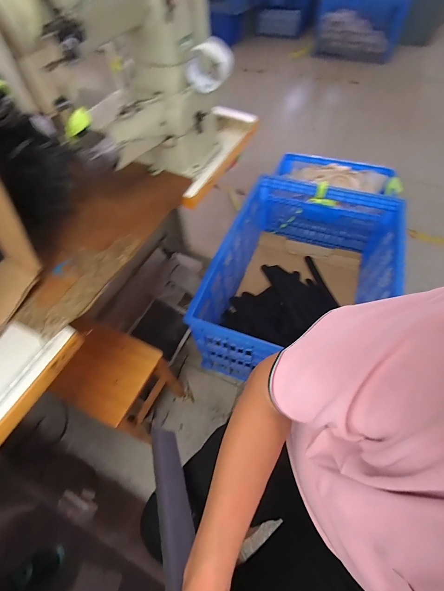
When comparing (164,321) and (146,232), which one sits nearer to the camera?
(146,232)

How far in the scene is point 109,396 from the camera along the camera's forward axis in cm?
72.8

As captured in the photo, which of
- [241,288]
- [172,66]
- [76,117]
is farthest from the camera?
[241,288]

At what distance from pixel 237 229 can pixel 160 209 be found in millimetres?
574

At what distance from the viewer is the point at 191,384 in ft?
3.848

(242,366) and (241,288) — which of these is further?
(241,288)

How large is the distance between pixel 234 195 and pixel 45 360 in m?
1.593

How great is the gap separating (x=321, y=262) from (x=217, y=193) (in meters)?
0.743

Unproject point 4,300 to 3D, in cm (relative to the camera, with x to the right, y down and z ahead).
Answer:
(-38.7, 0.9, 50.1)

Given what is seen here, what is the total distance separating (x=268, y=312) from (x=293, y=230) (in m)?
0.480

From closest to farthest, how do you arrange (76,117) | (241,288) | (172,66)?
(172,66)
(76,117)
(241,288)

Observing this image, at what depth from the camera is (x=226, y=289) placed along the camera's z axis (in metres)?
1.247

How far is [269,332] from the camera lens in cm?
116.4

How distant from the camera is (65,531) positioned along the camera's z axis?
2.460ft

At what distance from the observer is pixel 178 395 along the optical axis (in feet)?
3.722

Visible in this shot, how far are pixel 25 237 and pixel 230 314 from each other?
0.860 m

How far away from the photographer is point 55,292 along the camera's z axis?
1.766 ft

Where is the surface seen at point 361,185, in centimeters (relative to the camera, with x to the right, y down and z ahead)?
(70.2, -55.5, 141.3)

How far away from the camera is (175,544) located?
1.190ft

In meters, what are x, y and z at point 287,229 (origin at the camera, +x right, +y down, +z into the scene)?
(0.338, -0.343, 1.456)

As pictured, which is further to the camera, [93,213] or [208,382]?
[208,382]

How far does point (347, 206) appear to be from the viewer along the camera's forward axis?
1.257 m

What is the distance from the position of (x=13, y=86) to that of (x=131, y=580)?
105.1 centimetres
